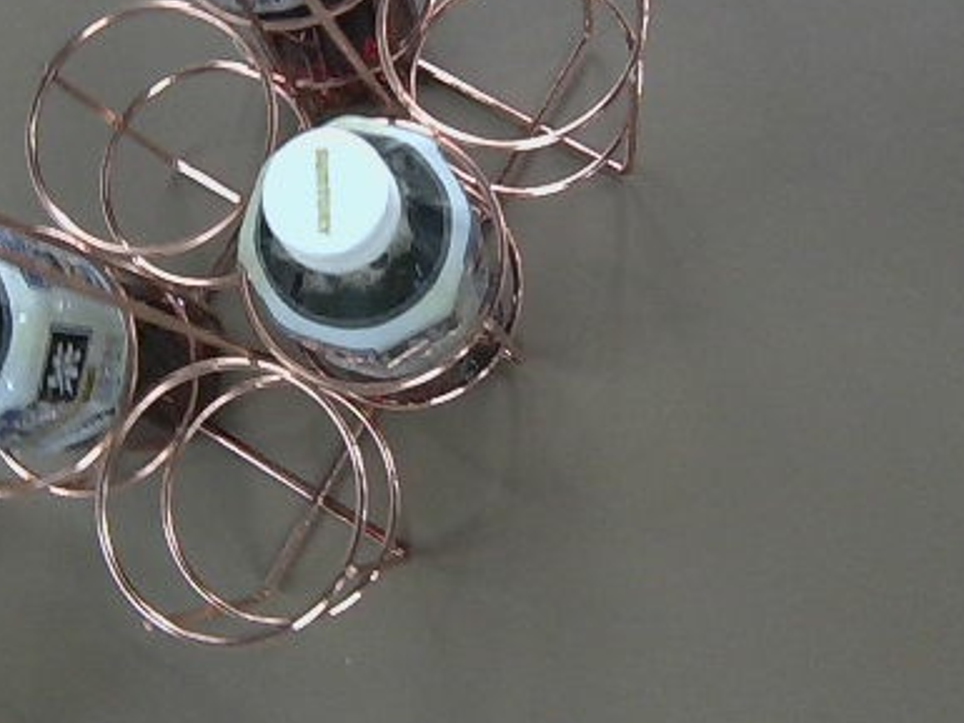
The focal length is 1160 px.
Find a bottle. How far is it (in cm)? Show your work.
Location: (371, 266)
Opposite edges: (268, 323), (477, 204)
Size in the image = sqrt((477 - 268)**2 + (323 - 204)**2) = 241 px
Real size ~ 7.1 cm
Distance = focal length * real size / size in the image = 1160 * 7.1 / 241 = 34.2 cm
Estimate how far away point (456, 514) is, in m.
0.480
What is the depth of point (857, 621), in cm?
44.0
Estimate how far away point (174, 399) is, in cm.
50.1
